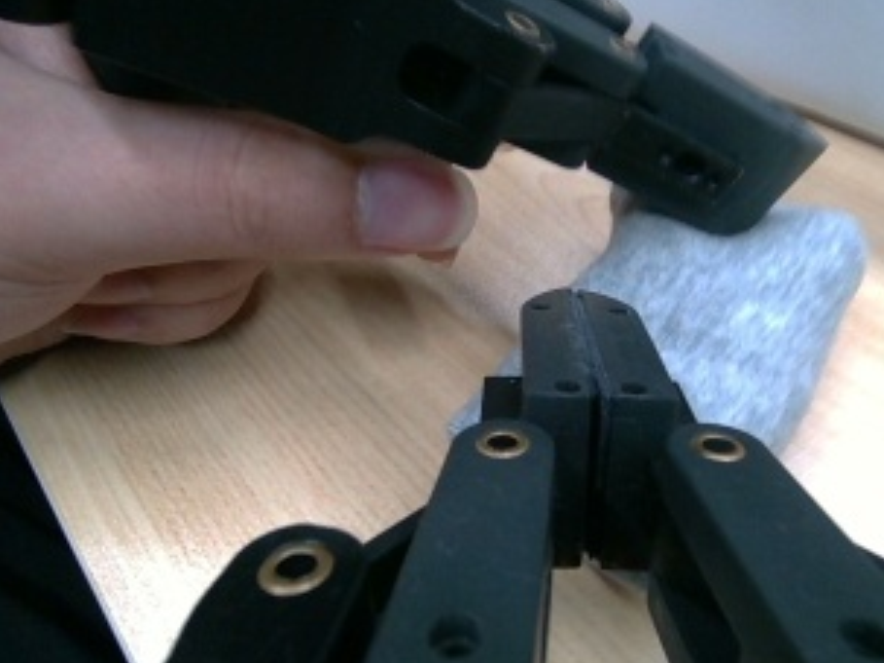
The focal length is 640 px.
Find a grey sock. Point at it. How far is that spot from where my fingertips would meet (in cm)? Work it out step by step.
Where the fingertips would meet: at (571, 360), depth ≈ 11.2 cm
Grey sock: at (739, 299), depth ≈ 11.1 cm
Ahead = object depth - fingertip depth = 11.1 - 11.2 = -0.1 cm
Right of the fingertips ≈ 2.9 cm
Down from the fingertips ≈ -1.1 cm
Total distance = √(ahead² + right² + down²) = √((-0.1)² + 2.9² + (-1.1)²) = 3.1 cm
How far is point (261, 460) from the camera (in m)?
0.13
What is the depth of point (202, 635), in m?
0.05
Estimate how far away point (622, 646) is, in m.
0.10
